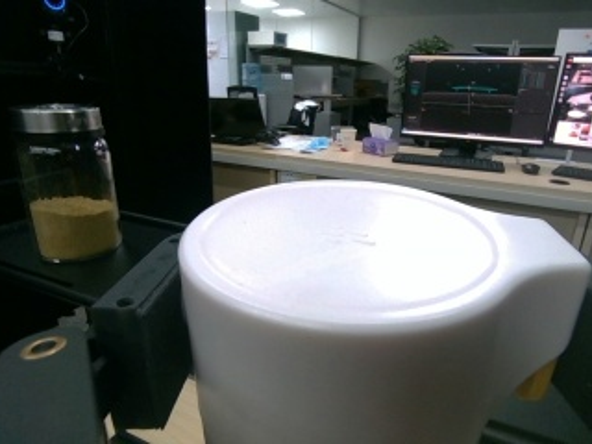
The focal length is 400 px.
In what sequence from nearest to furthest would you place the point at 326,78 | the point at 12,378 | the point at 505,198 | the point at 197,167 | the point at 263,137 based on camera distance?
the point at 12,378 → the point at 505,198 → the point at 197,167 → the point at 263,137 → the point at 326,78

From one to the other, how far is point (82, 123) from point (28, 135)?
0.03 m

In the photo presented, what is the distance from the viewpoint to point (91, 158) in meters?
0.29

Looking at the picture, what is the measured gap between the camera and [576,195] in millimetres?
1230

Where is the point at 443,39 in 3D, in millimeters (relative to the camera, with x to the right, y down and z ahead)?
(1791, -2219, 4774)

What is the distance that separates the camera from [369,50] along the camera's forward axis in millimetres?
5228

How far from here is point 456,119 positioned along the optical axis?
5.734 feet

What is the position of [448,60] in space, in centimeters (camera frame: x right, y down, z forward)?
(66.1, -70.1, 169.8)

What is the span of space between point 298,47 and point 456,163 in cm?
465.4

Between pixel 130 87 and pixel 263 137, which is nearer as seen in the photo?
pixel 130 87

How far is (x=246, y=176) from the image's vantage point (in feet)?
6.11

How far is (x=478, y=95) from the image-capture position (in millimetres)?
1681

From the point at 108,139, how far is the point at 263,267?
1504 mm

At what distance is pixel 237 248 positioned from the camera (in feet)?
0.23

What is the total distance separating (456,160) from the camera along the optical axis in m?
1.61

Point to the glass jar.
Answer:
(65, 182)

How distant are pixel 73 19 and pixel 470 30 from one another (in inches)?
180.74

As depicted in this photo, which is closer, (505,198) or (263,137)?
(505,198)
